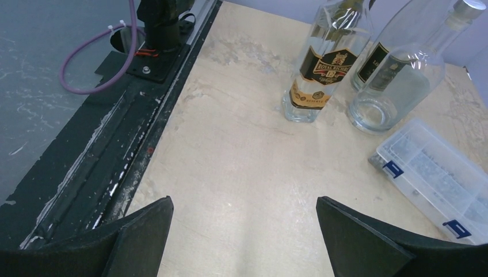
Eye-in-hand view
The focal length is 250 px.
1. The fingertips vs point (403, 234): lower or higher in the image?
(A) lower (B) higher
(B)
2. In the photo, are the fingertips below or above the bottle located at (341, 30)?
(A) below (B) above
(A)
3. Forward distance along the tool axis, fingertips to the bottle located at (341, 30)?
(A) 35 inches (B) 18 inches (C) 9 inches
(C)
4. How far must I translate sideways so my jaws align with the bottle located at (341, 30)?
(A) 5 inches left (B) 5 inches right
(B)
